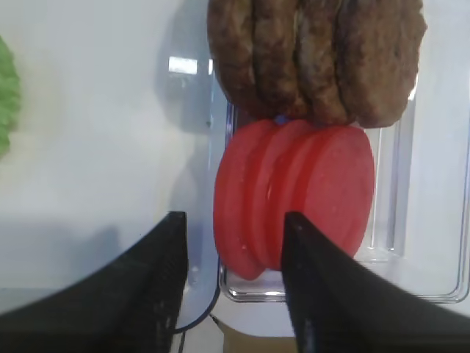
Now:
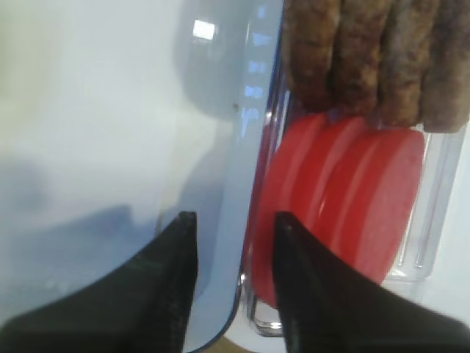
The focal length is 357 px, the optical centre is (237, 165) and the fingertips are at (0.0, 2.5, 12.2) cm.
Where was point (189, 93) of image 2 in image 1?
[170, 116]
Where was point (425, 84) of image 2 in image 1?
[341, 88]
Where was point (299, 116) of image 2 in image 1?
[246, 123]
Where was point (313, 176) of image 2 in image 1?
[256, 167]
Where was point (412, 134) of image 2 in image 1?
[348, 130]
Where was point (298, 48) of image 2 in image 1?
[224, 70]
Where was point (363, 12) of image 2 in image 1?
[267, 40]
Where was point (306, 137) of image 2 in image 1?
[247, 137]
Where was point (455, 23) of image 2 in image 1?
[347, 40]
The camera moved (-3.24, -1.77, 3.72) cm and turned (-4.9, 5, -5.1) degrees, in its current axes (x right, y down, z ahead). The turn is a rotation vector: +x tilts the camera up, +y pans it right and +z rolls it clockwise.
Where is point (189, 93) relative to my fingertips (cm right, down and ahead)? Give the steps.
Same point in image 1: (170, 116)
Lens distortion: small
With the camera's turn undone = (170, 116) rotated by (4.9, -5, 5.1) degrees = (142, 76)
Shift in x = 142 - 189 = -47 px
Pixels from centre = 142 - 237 = -95 px
Depth = (focal length * move right - pixels from centre * move ahead) / shift = (357 * (-3.24) - (-95) * 3.72) / (-47) = (-1156.68 - (-353.4)) / (-47) = -803.28 / (-47) = 17.1 cm
Right of the camera = (x - centre x) * depth / focal length = (189 - 237) * 17.1 / 357 = -2.3 cm
Down from the camera = (y - centre y) * depth / focal length = (93 - 165) * 17.1 / 357 = -3.4 cm
From the fingertips = (right, down, depth) - fingertips = (-2.3, -3.4, 17.1) - (0.0, 2.5, 12.2) = (-2.3, -5.9, 4.9) cm
Would closing now pinch that exact spot? no
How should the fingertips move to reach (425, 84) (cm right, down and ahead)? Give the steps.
Same point in image 1: (341, 88)
Lens distortion: small
With the camera's turn undone = (341, 88) rotated by (4.9, -5, 5.1) degrees = (318, 66)
Shift in x = 318 - 425 = -107 px
Pixels from centre = 318 - 237 = 81 px
Depth = (focal length * move right - pixels from centre * move ahead) / shift = (357 * (-3.24) - 81 * 3.72) / (-107) = (-1156.68 - 301.32) / (-107) = -1458 / (-107) = 13.6 cm
Right of the camera = (x - centre x) * depth / focal length = (425 - 237) * 13.6 / 357 = 7.2 cm
Down from the camera = (y - centre y) * depth / focal length = (84 - 165) * 13.6 / 357 = -3.1 cm
From the fingertips = (right, down, depth) - fingertips = (7.2, -3.1, 13.6) - (0.0, 2.5, 12.2) = (7.2, -5.6, 1.4) cm
Would closing now pinch that exact spot? no
